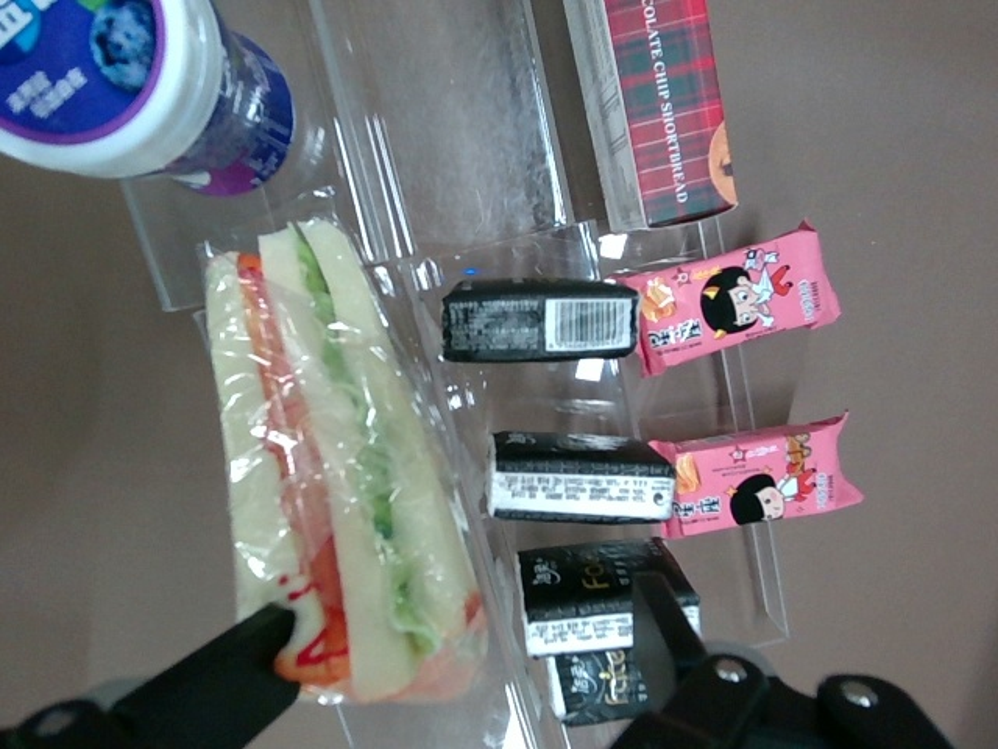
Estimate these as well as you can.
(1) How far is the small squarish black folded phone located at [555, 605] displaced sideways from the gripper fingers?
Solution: I can't find the small squarish black folded phone in this picture.
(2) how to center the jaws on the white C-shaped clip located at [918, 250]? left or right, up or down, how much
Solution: I can't tell, because I don't see any white C-shaped clip.
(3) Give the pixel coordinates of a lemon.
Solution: No lemon in view, so I can't say.
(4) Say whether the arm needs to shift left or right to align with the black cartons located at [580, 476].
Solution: Right
